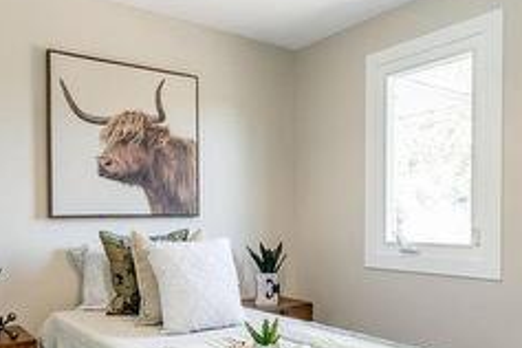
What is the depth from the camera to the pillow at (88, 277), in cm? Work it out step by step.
Edges: (83, 244), (100, 310)
True span across the line of sight ≈ 36.4 cm
Span in pixels = √((100 - 83)² + (310 - 244)²) = 68 px
Focal length ≈ 500 px
Distance = focal length · true span / span in pixels = 500 · 36.4 / 68 = 267.6 cm
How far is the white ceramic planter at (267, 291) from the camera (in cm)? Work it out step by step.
Edges: (267, 272), (267, 309)
True span across the line of sight ≈ 23.8 cm
Span in pixels = 309 - 272 = 37 px
Distance = focal length · true span / span in pixels = 500 · 23.8 / 37 = 321.6 cm
